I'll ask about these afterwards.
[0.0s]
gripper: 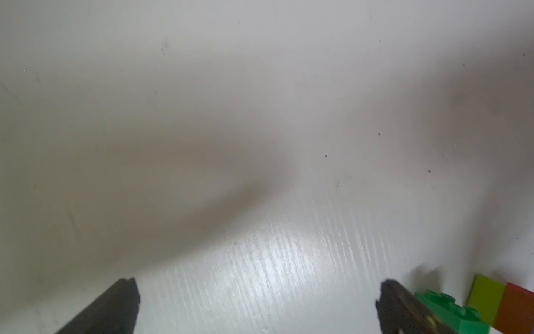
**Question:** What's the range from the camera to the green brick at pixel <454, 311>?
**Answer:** 173 mm

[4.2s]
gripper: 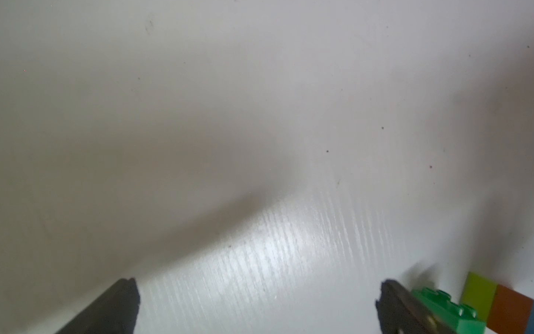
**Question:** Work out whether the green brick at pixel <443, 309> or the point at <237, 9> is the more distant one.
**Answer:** the green brick at pixel <443, 309>

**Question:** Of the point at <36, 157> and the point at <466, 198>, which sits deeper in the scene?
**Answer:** the point at <466, 198>

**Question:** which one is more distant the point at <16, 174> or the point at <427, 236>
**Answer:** the point at <427, 236>

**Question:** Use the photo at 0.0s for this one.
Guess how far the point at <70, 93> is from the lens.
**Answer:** 106 mm

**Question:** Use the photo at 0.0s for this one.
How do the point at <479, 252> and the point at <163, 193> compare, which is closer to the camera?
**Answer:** the point at <163, 193>

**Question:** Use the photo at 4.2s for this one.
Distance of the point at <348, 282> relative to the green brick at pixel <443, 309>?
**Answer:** 67 mm

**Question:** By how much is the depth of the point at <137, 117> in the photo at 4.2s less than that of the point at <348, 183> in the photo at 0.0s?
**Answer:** 59 mm

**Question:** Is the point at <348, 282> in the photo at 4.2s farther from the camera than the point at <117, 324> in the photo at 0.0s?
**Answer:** yes

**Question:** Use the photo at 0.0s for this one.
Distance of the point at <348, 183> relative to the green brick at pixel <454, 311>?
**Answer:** 106 mm

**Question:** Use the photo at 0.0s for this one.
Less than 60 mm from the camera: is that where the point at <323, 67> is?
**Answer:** no

